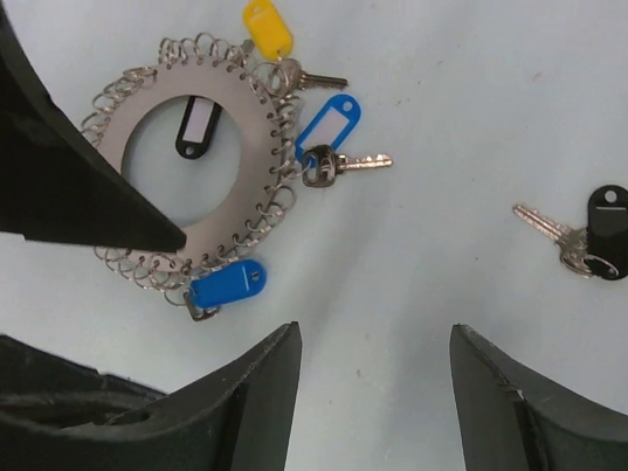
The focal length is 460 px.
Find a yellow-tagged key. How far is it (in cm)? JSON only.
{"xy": [267, 28], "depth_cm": 28.7}
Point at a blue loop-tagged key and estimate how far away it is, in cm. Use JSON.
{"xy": [330, 126], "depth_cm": 27.1}
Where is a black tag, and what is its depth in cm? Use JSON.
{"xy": [198, 126], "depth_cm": 29.1}
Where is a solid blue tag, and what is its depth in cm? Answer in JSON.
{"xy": [227, 285], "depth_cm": 26.7}
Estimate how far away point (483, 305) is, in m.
0.24
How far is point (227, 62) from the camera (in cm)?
29.2
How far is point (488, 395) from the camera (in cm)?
10.0
